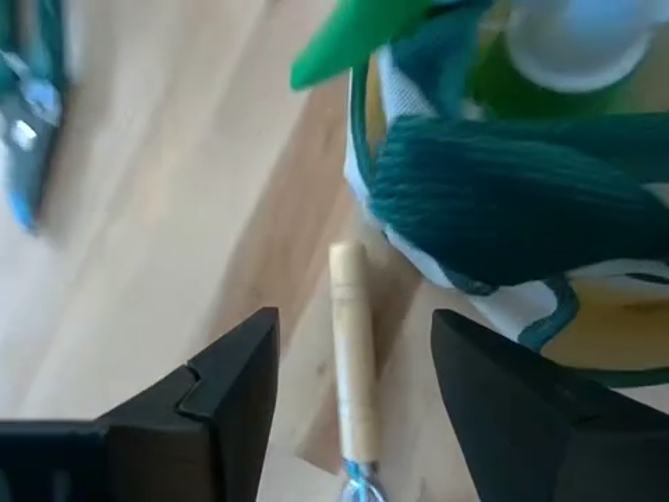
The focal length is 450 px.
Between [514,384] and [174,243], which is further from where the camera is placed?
[174,243]

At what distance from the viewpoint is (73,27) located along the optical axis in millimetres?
250

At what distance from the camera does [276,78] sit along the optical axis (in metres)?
0.24

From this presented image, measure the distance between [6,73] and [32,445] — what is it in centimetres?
27.2

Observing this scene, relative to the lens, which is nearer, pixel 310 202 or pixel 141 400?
pixel 141 400

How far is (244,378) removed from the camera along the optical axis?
0.239ft

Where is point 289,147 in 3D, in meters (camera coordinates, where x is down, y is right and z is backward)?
(-0.053, -0.023, -0.230)

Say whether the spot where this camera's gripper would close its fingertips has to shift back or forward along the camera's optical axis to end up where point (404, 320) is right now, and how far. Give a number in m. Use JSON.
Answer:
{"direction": "forward", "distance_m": 0.103}

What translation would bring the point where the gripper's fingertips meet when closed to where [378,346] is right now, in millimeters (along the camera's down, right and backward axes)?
(24, 15, -102)

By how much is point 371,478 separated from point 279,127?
0.17 m

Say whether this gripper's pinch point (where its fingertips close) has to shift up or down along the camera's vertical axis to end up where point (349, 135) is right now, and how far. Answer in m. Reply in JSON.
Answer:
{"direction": "up", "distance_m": 0.078}

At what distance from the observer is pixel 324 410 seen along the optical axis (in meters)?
0.21

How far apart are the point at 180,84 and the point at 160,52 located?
0.02 metres

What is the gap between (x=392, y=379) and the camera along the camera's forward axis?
20.8 cm

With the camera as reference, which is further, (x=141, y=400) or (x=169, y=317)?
(x=169, y=317)

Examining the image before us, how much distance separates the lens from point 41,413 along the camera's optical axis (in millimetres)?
209

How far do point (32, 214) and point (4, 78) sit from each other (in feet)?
0.25

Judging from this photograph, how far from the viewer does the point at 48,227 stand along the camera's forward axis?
22.6cm

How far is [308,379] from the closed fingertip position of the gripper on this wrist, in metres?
0.11

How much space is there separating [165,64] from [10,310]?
152 mm

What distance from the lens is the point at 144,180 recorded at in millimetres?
230

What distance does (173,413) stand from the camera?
5.9 cm

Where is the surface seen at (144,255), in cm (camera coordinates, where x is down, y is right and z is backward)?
(0.2, -9.6, -22.2)

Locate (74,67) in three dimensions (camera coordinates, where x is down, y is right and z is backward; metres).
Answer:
(-0.103, -0.146, -0.245)

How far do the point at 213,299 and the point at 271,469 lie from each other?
0.08 metres
